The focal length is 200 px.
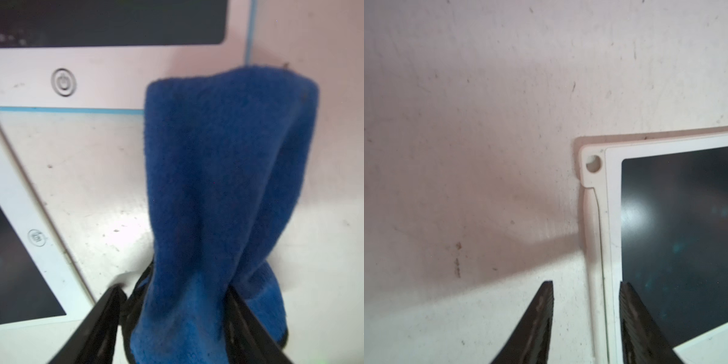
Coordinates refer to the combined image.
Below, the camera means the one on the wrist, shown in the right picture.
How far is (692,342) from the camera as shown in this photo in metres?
0.142

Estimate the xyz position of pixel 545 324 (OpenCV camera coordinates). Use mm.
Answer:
(0, 50, 79)

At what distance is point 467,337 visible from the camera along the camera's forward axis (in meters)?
0.119

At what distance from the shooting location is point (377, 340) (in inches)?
4.45

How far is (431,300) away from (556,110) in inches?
4.11

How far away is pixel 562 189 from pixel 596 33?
0.069m

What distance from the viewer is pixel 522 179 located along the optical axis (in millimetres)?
100

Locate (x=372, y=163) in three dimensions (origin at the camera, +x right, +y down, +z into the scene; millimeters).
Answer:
(-66, -7, 93)

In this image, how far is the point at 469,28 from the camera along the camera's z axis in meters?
0.084

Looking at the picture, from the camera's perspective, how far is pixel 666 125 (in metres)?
0.099

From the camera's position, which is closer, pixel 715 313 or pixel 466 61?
pixel 466 61

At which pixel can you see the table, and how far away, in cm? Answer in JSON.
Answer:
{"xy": [418, 126], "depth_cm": 9.1}

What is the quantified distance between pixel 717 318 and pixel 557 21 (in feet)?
0.708

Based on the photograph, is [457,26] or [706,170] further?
[706,170]

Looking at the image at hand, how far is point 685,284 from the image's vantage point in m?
0.126

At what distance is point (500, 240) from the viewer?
107 mm

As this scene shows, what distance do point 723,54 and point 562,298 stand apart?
0.156 meters

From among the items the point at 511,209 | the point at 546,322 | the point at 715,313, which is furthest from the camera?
the point at 715,313
